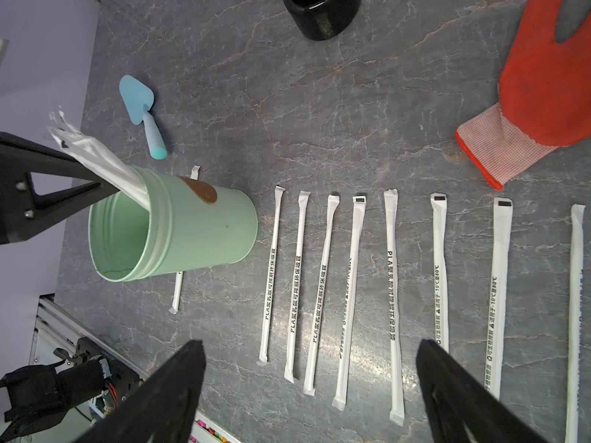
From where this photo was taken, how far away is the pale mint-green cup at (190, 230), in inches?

10.3 in.

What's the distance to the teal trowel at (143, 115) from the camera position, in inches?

19.0 in.

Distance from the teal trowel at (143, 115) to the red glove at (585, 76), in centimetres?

61.0 cm.

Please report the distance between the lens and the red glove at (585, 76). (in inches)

7.7 in.

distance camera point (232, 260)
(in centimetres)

35.4 cm.

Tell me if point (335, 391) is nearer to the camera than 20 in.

Yep.

